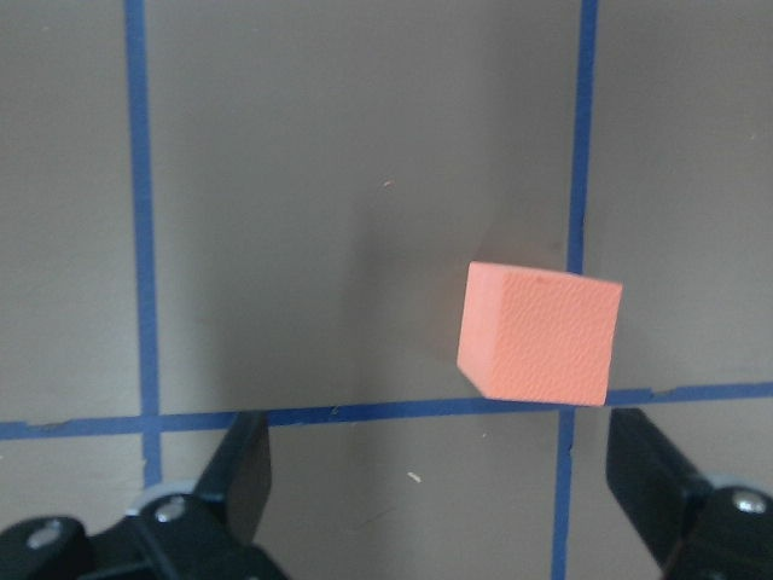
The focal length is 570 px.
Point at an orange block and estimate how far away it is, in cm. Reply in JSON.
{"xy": [538, 326], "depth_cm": 26.8}
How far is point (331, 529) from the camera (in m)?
0.33
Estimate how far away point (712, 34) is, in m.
0.33
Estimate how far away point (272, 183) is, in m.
0.30
